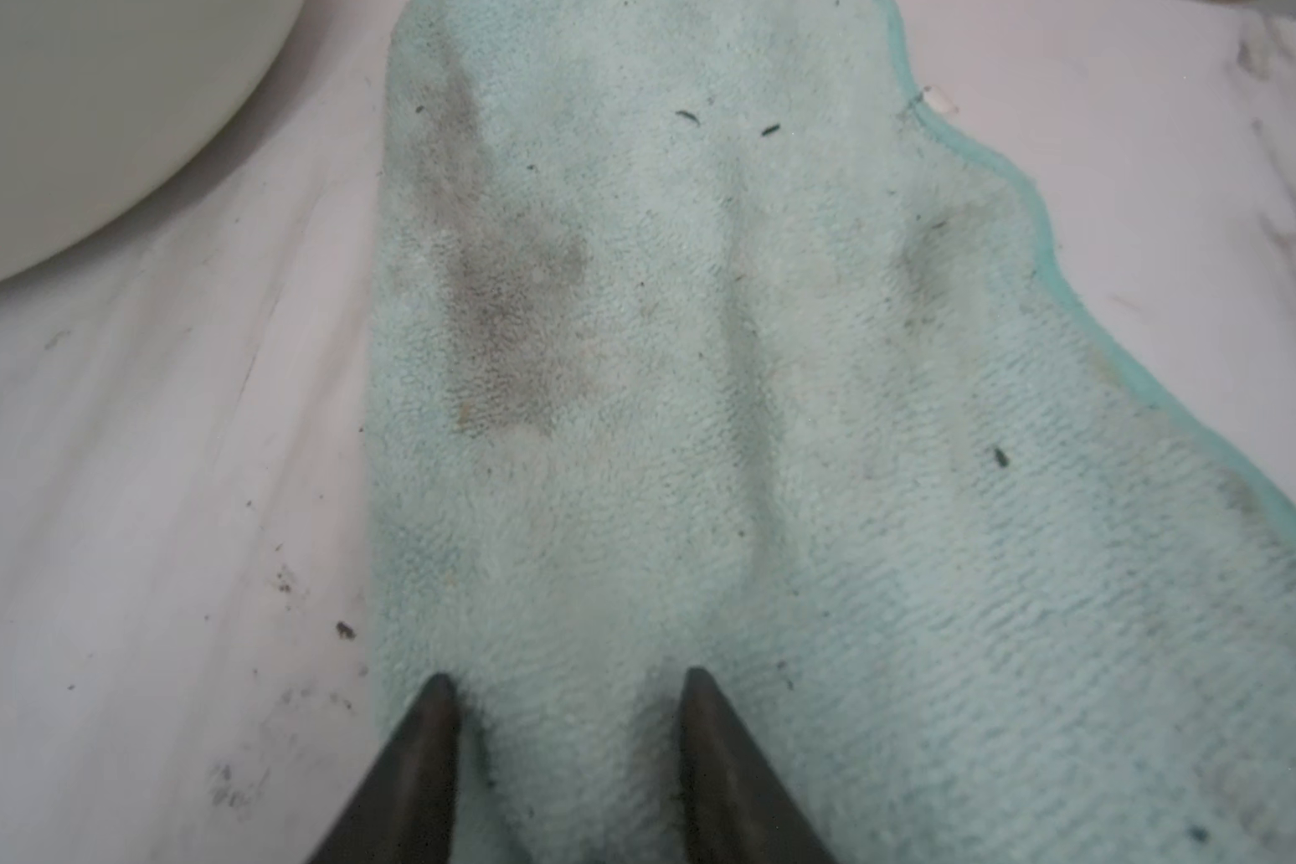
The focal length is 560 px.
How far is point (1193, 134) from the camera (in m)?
0.14
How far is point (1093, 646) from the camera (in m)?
0.09
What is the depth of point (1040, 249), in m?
0.12
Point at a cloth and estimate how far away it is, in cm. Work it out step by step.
Pixel: (766, 431)
Edge pixels: (367, 427), (1200, 427)
Size in the image = 1200 - 367 = 833 px
Actual size ≈ 16.4 cm
Distance from the camera = focal length * actual size / size in the image = 560 * 16.4 / 833 = 11.0 cm
